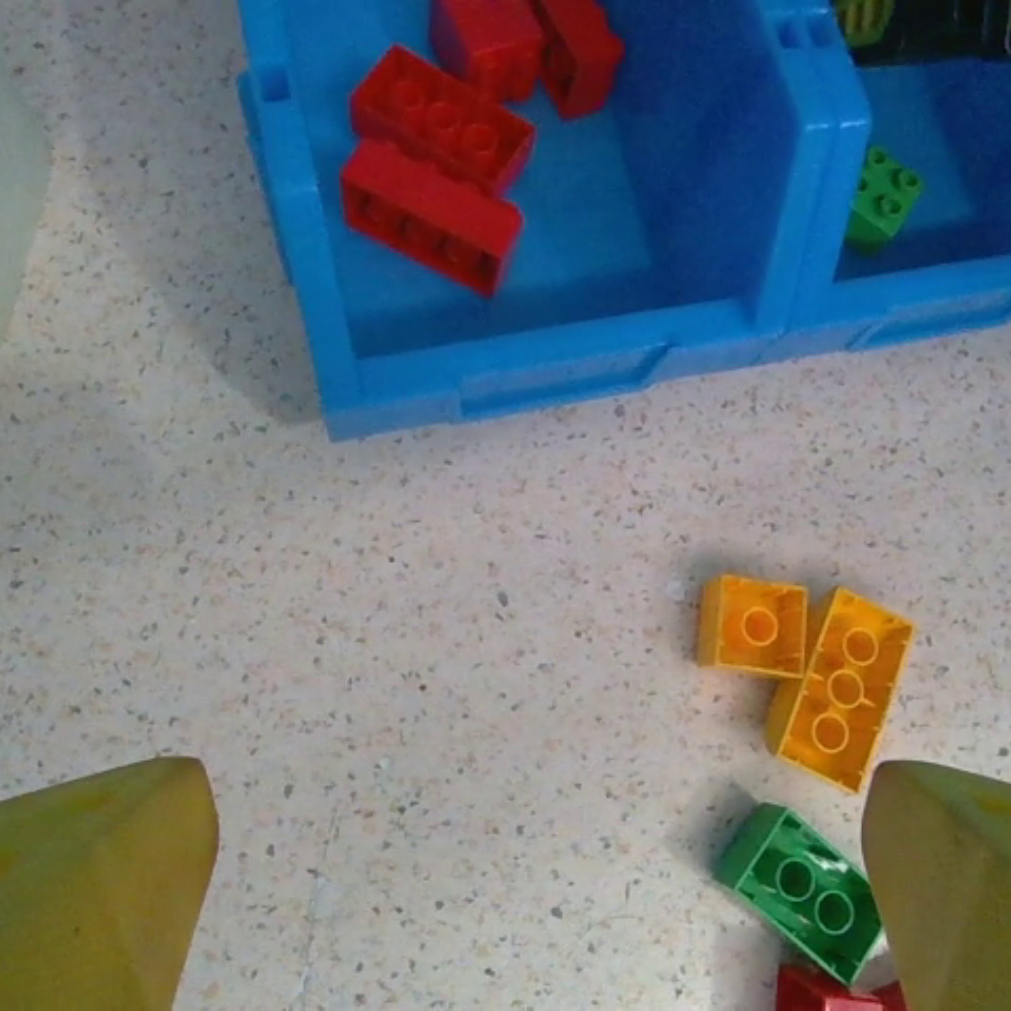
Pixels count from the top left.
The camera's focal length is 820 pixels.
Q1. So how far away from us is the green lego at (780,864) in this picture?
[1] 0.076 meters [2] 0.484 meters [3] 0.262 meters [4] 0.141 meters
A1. [3]

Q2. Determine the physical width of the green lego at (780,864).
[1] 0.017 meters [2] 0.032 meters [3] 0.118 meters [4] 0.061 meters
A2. [2]

